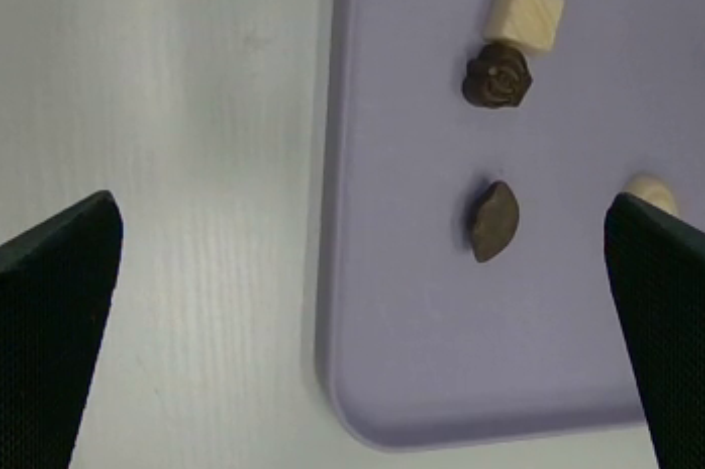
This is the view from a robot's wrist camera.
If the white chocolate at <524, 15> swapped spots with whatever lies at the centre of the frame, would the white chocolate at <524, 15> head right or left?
left

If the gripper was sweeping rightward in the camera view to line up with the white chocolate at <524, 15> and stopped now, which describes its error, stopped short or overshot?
stopped short

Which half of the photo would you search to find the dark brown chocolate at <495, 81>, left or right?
right

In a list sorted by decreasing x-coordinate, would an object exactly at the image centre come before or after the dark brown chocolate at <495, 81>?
after

